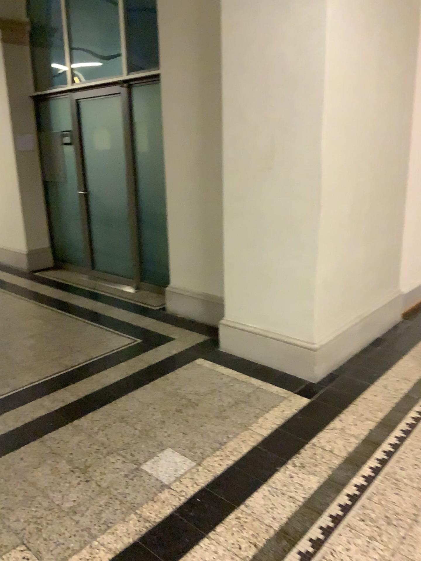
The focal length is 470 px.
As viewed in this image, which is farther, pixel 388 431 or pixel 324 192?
pixel 324 192

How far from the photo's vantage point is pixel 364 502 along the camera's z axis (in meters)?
2.03

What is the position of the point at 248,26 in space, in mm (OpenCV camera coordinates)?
(236, -1535, 2902)

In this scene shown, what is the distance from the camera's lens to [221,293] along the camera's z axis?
4.02 m

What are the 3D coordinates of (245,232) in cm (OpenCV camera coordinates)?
(25, -29, 325)

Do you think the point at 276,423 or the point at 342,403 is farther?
the point at 342,403

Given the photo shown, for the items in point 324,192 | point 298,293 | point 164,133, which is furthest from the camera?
point 164,133

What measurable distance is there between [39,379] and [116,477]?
1.24 m

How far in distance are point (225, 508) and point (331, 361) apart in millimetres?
1423

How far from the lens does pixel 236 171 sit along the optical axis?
125 inches

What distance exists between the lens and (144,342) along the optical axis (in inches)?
148

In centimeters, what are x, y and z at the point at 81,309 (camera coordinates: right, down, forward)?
(-125, 34, 456)

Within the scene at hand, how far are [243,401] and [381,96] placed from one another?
2.21m

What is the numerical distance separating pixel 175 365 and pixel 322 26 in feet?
7.61

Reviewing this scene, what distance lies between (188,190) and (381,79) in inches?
66.8

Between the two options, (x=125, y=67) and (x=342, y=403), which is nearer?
(x=342, y=403)

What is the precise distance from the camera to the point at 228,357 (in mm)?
3461

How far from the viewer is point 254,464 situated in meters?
2.27

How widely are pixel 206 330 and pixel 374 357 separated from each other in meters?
1.36

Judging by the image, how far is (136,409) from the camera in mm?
2775

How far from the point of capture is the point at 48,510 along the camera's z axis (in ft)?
6.61

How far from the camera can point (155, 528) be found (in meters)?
1.91

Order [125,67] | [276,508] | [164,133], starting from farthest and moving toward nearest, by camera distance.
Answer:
1. [125,67]
2. [164,133]
3. [276,508]
